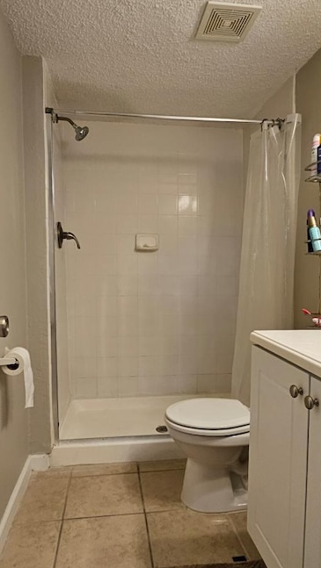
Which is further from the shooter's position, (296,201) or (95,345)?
(95,345)

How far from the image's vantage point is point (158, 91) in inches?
88.6

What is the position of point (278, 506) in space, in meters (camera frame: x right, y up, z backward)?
(0.33, -0.62, -1.03)

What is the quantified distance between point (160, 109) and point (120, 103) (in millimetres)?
260

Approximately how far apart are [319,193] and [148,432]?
1.61 meters

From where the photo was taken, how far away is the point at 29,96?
1.93 metres

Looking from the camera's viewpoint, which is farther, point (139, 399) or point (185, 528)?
point (139, 399)

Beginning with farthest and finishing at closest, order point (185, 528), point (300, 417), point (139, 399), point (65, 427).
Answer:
1. point (139, 399)
2. point (65, 427)
3. point (185, 528)
4. point (300, 417)

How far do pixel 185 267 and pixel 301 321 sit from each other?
107 cm

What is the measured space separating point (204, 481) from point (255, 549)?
1.05 ft

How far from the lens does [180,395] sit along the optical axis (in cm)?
285

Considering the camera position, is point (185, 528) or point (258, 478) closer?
point (258, 478)

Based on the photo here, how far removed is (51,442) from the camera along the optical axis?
1.99m

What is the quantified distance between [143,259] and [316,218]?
4.30 feet

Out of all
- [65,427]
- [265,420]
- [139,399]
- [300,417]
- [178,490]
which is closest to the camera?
[300,417]

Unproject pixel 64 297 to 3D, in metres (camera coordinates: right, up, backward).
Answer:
(-0.67, -0.10, -2.67)

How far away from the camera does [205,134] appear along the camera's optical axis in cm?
285

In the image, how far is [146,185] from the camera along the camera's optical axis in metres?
2.80

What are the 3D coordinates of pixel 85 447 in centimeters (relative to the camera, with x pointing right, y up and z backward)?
(-41, -90, -205)

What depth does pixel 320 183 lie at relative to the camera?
5.82 feet

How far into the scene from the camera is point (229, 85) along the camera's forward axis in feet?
7.18

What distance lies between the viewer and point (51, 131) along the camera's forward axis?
208 centimetres

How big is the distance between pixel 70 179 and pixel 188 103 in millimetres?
952
